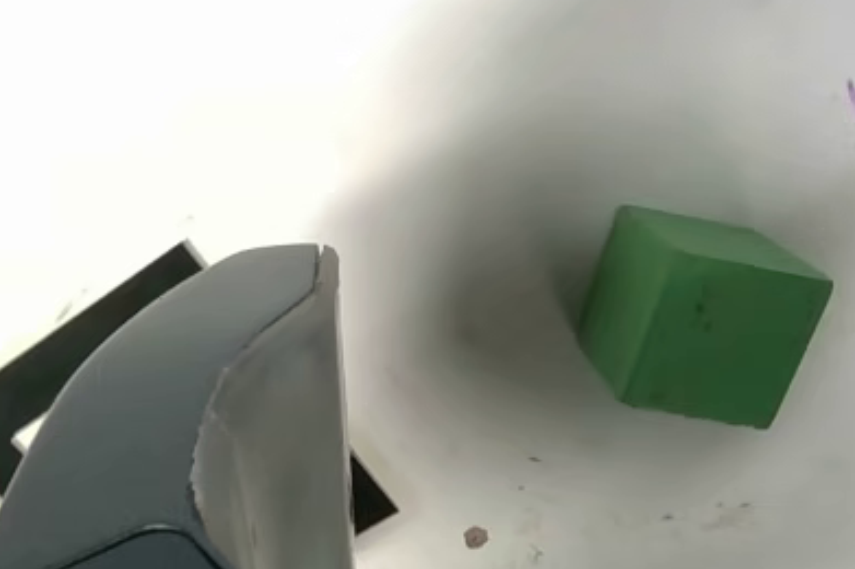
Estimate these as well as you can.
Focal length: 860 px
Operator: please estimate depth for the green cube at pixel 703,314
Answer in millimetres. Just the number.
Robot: 196
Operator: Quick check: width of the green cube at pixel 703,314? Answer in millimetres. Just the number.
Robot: 55
